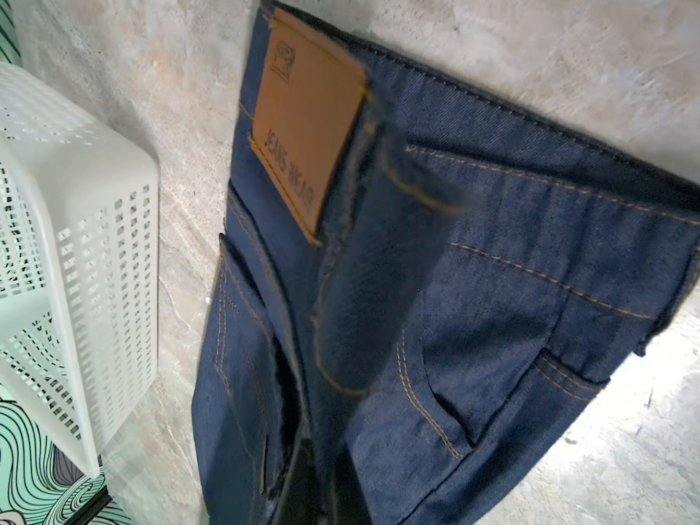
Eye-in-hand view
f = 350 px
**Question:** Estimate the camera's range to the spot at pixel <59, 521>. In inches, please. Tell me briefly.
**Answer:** The distance from the camera to the spot at pixel <59, 521> is 30 inches.

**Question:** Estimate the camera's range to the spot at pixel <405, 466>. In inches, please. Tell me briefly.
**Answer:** The distance from the camera to the spot at pixel <405, 466> is 9 inches.

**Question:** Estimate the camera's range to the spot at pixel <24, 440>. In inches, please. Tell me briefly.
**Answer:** The distance from the camera to the spot at pixel <24, 440> is 22 inches.

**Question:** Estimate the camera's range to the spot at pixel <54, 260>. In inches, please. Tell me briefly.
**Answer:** The distance from the camera to the spot at pixel <54, 260> is 7 inches.

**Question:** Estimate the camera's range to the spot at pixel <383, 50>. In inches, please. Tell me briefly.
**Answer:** The distance from the camera to the spot at pixel <383, 50> is 6 inches.

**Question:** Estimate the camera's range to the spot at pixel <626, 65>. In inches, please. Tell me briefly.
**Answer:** The distance from the camera to the spot at pixel <626, 65> is 5 inches.

